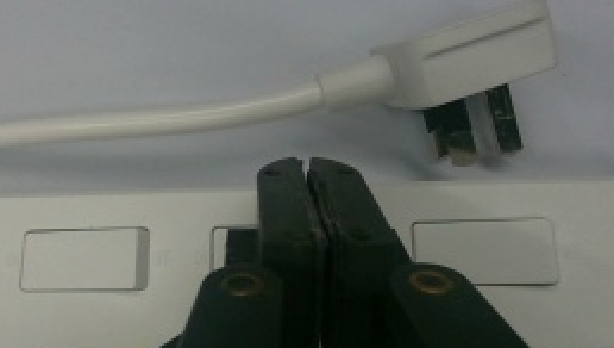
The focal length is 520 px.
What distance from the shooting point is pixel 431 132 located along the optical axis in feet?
0.443

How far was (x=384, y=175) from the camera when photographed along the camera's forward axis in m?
0.141

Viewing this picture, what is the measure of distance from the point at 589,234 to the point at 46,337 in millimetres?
118

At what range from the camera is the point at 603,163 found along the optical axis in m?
0.141

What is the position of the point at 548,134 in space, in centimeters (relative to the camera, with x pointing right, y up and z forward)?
(6.3, 1.0, 14.3)

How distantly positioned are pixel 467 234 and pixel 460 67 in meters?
0.035

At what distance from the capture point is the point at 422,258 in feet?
0.365

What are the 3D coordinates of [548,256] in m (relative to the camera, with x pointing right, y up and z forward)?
(0.049, -0.017, 0.111)

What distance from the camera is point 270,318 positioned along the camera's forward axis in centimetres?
6.5

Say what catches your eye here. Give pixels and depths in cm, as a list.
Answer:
- strip (589, 289): 11.1 cm

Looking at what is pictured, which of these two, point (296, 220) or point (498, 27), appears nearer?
point (296, 220)

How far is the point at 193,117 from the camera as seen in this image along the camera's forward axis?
0.123m

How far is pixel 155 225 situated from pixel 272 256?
0.047 metres

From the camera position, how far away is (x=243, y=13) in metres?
0.152

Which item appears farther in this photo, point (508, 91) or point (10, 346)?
point (508, 91)

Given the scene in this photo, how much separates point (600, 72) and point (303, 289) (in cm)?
11.5

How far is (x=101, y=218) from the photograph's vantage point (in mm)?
113

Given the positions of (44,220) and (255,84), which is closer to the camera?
(44,220)
